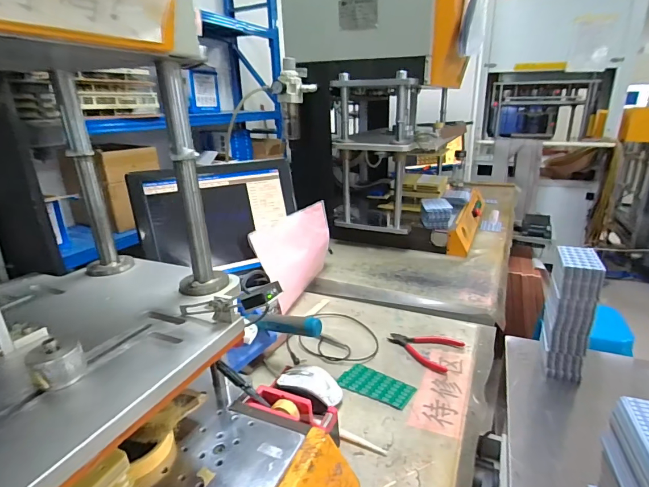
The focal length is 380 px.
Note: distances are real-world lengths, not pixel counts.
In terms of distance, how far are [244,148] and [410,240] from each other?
161.1 cm

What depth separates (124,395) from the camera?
0.33m

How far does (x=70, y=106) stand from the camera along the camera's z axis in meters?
0.51

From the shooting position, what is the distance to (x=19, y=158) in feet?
1.76

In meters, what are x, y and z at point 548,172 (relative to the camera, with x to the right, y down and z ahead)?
(1.525, -0.485, 2.479)

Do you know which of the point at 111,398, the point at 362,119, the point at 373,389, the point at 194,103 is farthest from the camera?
the point at 194,103

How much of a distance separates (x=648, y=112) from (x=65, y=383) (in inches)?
110.94

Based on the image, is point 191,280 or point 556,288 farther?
point 556,288

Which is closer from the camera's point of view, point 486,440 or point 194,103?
point 486,440

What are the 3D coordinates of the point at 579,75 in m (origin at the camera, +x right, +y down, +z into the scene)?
(1.530, -1.002, 2.165)

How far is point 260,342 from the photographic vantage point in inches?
27.82

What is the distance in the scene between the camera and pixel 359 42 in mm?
1081

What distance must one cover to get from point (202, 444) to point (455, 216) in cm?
103.9

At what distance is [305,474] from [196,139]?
2.36 metres

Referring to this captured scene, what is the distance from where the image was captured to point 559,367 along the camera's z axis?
0.80m

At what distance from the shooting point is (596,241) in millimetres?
2272

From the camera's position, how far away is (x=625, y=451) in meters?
0.47

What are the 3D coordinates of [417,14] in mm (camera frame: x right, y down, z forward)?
(248, -602, 983)

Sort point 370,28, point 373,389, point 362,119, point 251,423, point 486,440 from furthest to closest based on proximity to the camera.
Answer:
point 362,119 → point 370,28 → point 486,440 → point 373,389 → point 251,423

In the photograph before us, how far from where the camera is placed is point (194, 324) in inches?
16.50

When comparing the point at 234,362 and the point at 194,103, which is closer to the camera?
the point at 234,362

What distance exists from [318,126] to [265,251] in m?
0.55

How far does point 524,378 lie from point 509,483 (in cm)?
32.9
